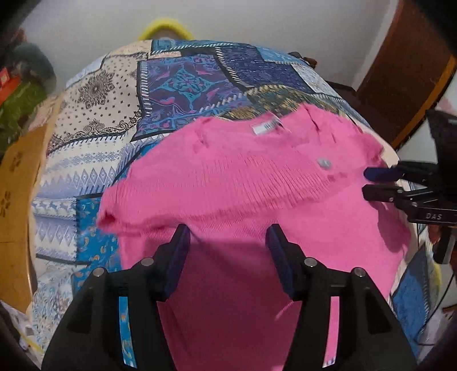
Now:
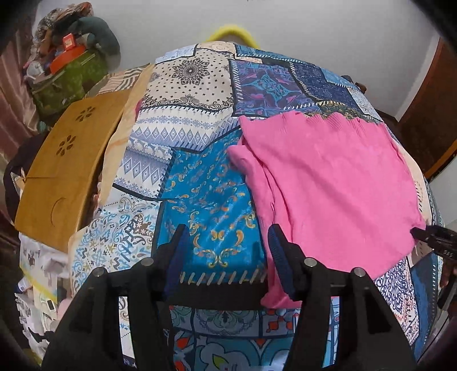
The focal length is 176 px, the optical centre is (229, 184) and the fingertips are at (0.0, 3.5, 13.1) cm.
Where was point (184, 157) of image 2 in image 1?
[89, 207]
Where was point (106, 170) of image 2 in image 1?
[30, 236]
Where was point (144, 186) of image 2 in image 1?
[62, 249]
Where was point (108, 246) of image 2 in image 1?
[48, 323]
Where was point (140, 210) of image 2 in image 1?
[60, 282]
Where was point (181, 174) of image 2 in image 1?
[92, 226]
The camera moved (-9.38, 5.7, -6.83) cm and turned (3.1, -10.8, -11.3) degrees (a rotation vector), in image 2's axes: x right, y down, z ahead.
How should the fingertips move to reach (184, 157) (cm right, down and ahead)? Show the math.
In image 1: (89, 207)
Lens distortion: too large to triangulate
Depth ≈ 31.0 cm
Right of the camera ≈ -8.2 cm
Down from the camera ≈ -4.9 cm
From the fingertips = (right, down, depth) - fingertips = (-8.2, -4.9, 31.0) - (0.0, 3.5, 13.1) = (-8.2, -8.4, 17.9) cm
Between the fingers? no
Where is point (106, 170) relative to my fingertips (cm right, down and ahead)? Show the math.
In image 1: (30, 236)
Lens distortion: too large to triangulate
Depth ≈ 25.6 cm
Right of the camera ≈ -21.7 cm
Down from the camera ≈ -2.5 cm
From the fingertips = (right, down, depth) - fingertips = (-21.7, -2.5, 25.6) - (0.0, 3.5, 13.1) = (-21.7, -6.0, 12.5) cm
Between the fingers? no
